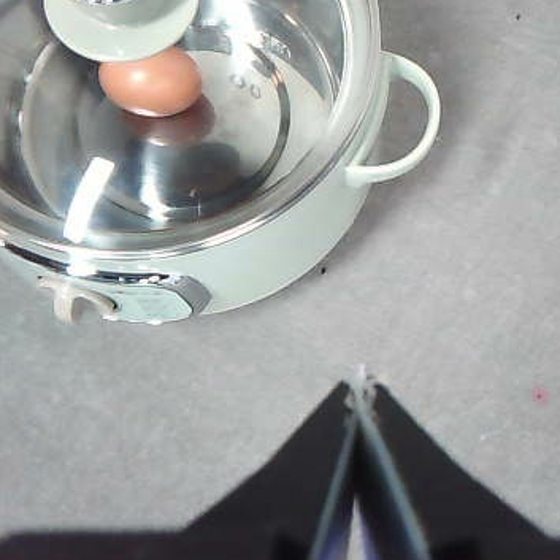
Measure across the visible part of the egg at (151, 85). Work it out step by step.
True span ≈ 5.3 cm
Opposite edges: (108, 96), (200, 74)
Span in the image = √((200 − 108)² + (96 − 74)²) = 95 px
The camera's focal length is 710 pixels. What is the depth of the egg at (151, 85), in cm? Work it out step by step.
Distance = focal length × true span ÷ span in the image = 710 × 5.3 ÷ 95 = 39.6 cm
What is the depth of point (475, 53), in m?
0.512
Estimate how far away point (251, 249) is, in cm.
35.0
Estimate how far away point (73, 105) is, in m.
0.445
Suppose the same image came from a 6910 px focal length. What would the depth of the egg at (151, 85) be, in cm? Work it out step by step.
Distance = focal length × true span ÷ span in the image = 6910 × 5.3 ÷ 95 = 385.5 cm
